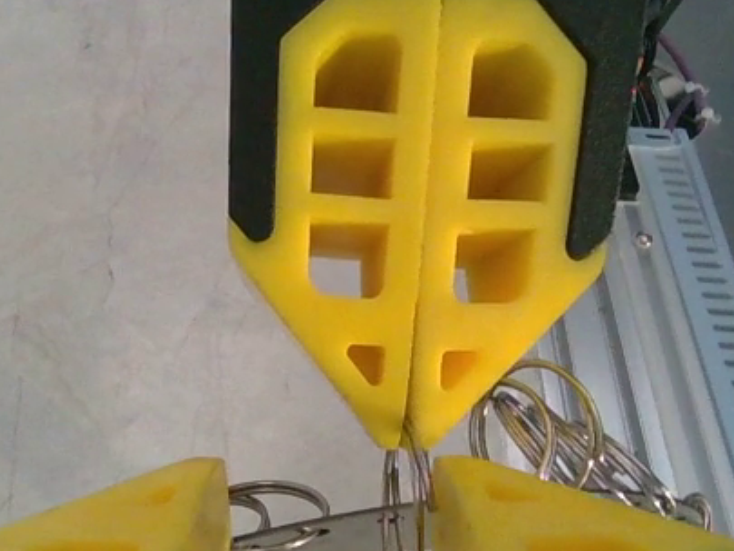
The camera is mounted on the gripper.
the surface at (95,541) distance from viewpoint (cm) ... 7
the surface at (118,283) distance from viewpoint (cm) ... 39
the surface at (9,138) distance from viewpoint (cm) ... 44
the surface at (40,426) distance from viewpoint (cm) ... 34
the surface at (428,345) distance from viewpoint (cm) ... 10
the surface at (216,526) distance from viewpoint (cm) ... 9
